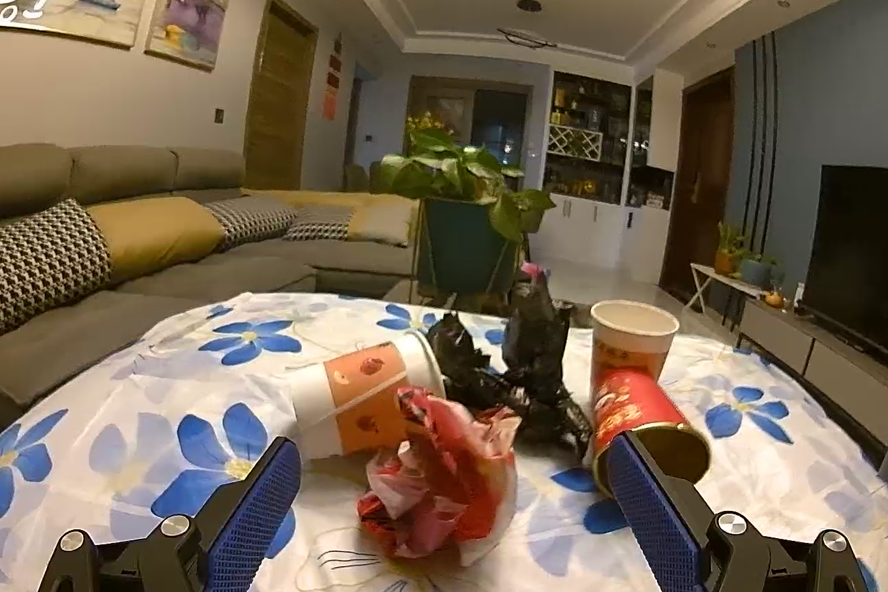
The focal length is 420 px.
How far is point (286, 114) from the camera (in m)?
2.89
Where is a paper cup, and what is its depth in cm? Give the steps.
Pixel: (343, 398)
Endpoints: (298, 424), (441, 375)
Apparent size = √((441 - 298)² + (424 - 375)²) = 151 px
Physical size ≈ 8.3 cm
Depth = focal length · physical size / apparent size = 420 · 8.3 / 151 = 23.1 cm
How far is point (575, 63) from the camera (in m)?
4.15
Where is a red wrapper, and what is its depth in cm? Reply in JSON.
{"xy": [438, 490], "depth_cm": 15.8}
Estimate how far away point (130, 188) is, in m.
1.27
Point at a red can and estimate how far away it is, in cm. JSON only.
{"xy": [628, 398], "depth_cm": 24.2}
